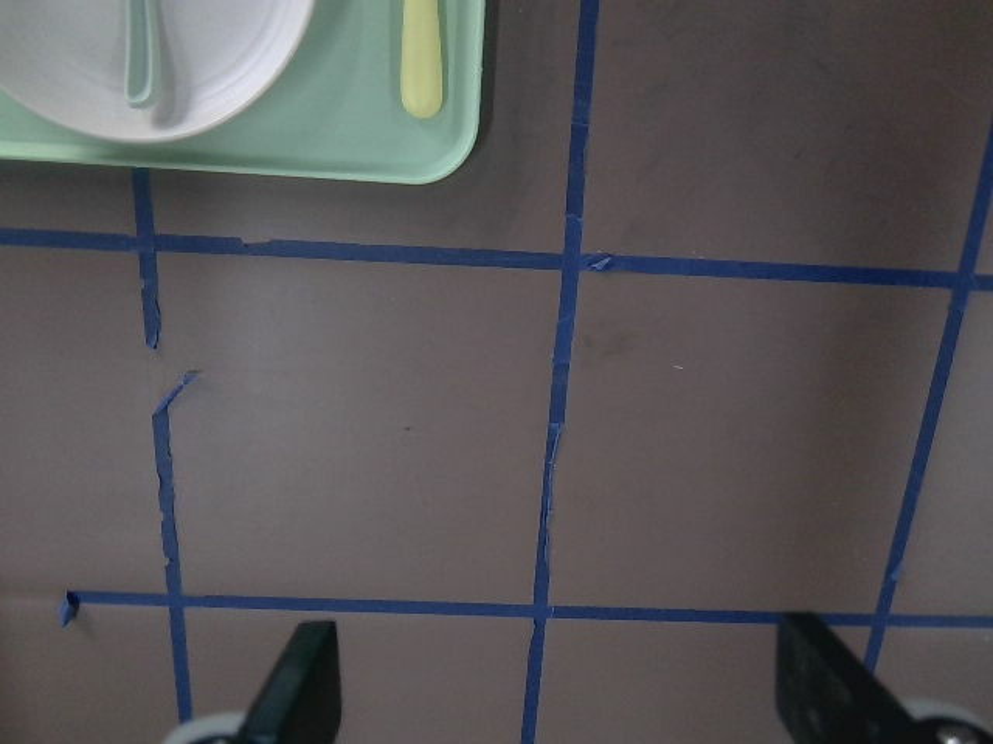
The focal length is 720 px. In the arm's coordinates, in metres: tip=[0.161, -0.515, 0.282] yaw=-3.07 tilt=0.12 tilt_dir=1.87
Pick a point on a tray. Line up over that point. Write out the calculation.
Tray: pixel (311, 148)
Spot straight below the gripper: (508, 365)
Error right in the image ≈ -0.107 m
Error up in the image ≈ 0.128 m
Image right, in the arm's axes = (cos(yaw), sin(yaw)) = (cos(-3.07), sin(-3.07)) = (-0.997, -0.072)
Image up, in the arm's axes = (-sin(yaw), cos(yaw)) = (0.072, -0.997)
Move = error right × image right + error up × image up = -0.107 × (-0.997, -0.072) + 0.128 × (0.072, -0.997) = (0.116, -0.120) m
Goal = tip + move = (0.161, -0.515) + (0.116, -0.120) = (0.277, -0.635) m
Distance to move = √(0.116² + (-0.120)²) = 0.167 m
Lined up already (within 0.02 m)? 0.167 ≥ 0.02, so no
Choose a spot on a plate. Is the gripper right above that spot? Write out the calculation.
Plate: pixel (233, 55)
Spot straight below the gripper: (508, 365)
Error right in the image ≈ -0.143 m
Error up in the image ≈ 0.176 m
Image right, in the arm's axes = (cos(yaw), sin(yaw)) = (cos(-3.07), sin(-3.07)) = (-0.997, -0.072)
Image up, in the arm's axes = (-sin(yaw), cos(yaw)) = (0.072, -0.997)
Move = error right × image right + error up × image up = -0.143 × (-0.997, -0.072) + 0.176 × (0.072, -0.997) = (0.155, -0.165) m
Goal = tip + move = (0.161, -0.515) + (0.155, -0.165) = (0.316, -0.680) m
Distance to move = √(0.155² + (-0.165)²) = 0.226 m
Lined up (within 0.02 m)? 0.226 ≥ 0.02, so no
